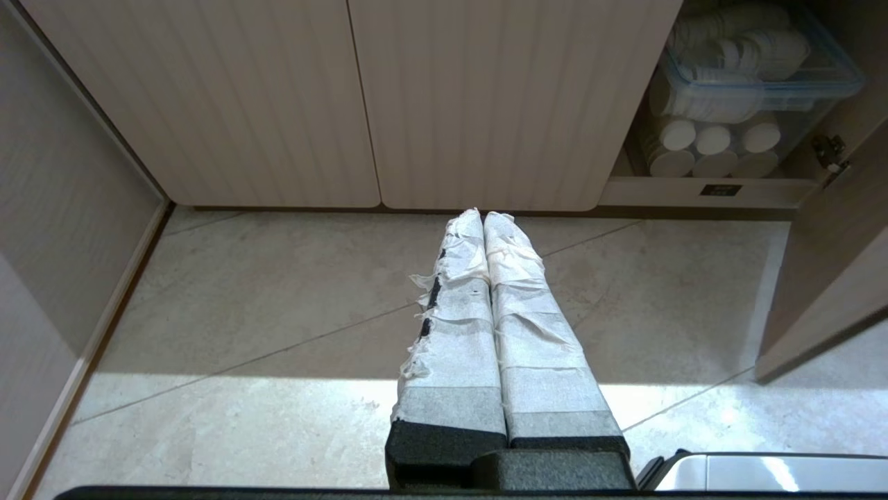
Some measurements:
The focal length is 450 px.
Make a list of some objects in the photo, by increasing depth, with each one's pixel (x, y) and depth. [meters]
1. beige cabinet: [512, 105]; 0.704 m
2. beige cabinet: [237, 103]; 0.707 m
3. clear plastic storage container: [753, 79]; 0.761 m
4. beige cabinet: [857, 26]; 0.767 m

